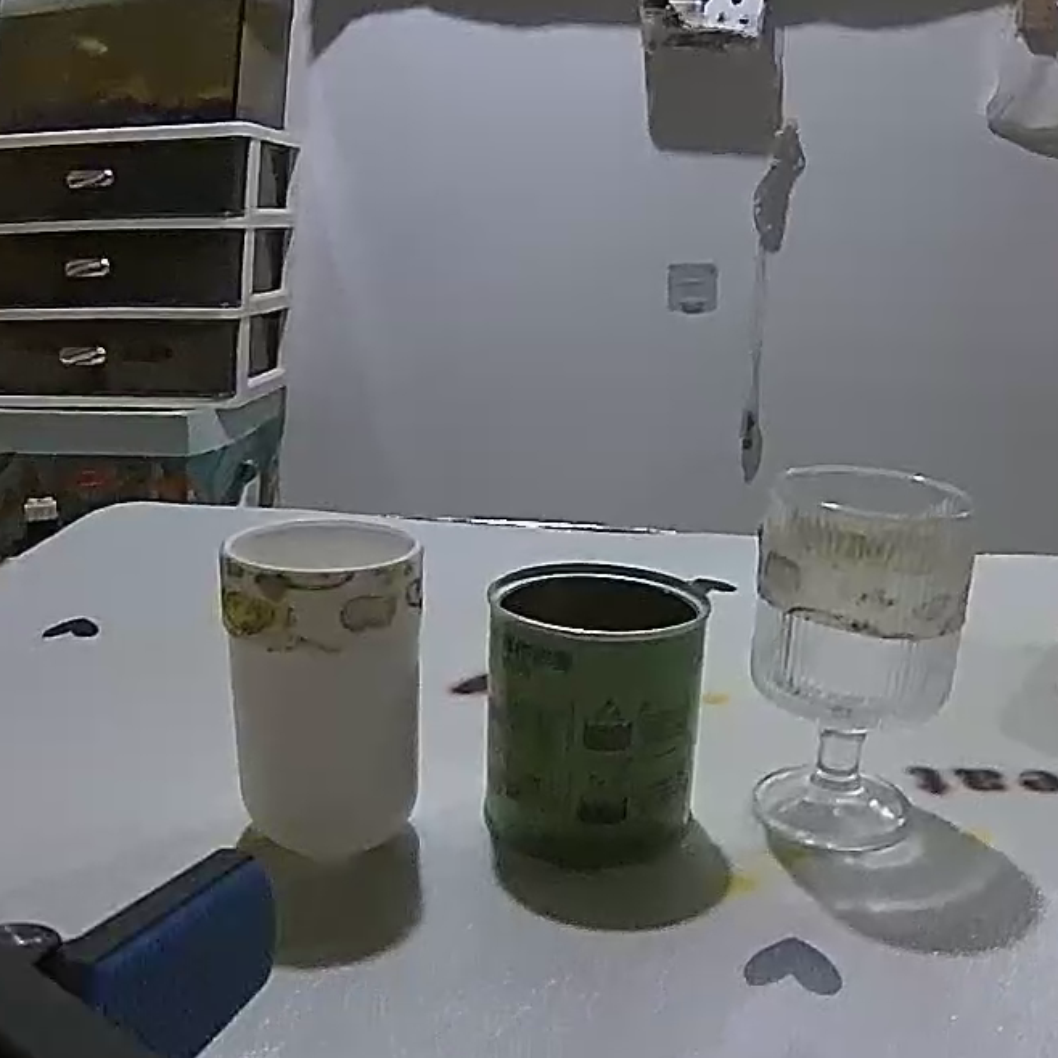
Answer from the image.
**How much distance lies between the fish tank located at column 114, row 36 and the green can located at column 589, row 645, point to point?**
~105.3cm

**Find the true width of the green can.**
~6.8cm

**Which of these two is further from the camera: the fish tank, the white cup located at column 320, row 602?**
the fish tank

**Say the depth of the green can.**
~36.9cm

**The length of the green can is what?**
~10.7cm

